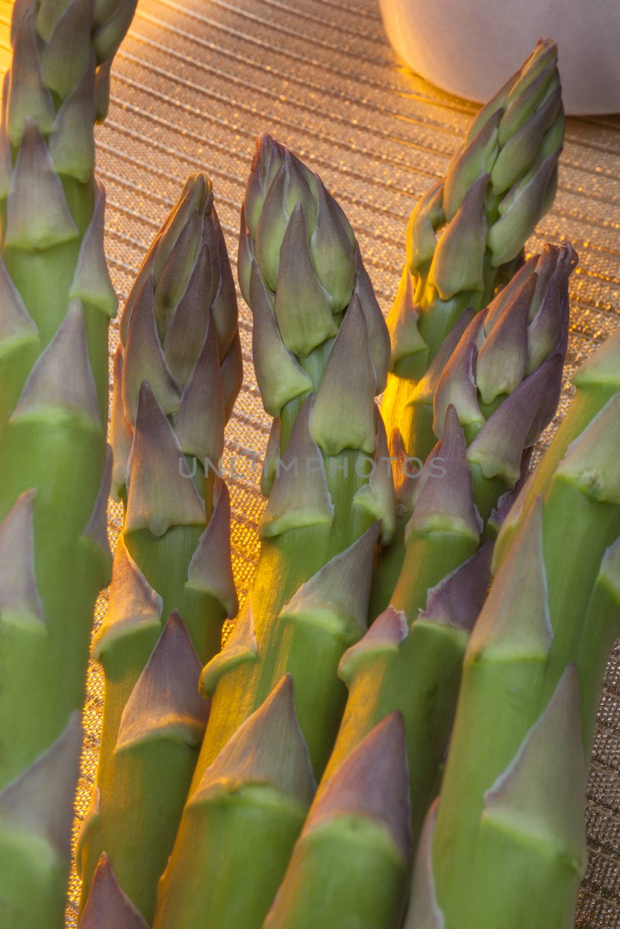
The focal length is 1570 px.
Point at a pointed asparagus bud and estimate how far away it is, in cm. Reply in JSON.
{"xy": [549, 781], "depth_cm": 14.2}
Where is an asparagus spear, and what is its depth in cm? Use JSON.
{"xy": [306, 476], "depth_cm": 17.7}
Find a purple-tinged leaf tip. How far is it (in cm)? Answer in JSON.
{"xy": [371, 785], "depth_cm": 14.7}
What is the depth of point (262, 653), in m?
0.17
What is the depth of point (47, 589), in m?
0.16
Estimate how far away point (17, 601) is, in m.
0.16
